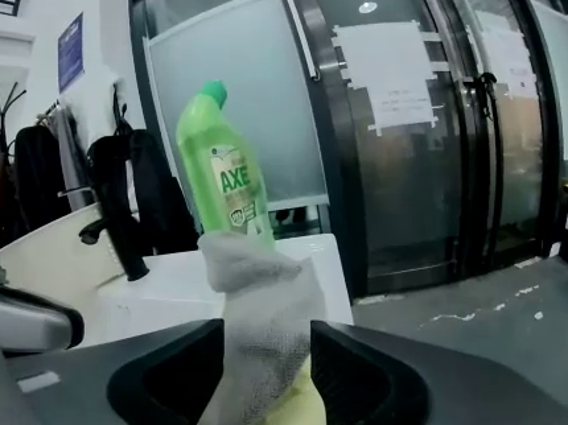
the bottle grip opening	3 in
camera range to the grey towel @ (235, 258)	7 in
measured depth of the bottle	7 in
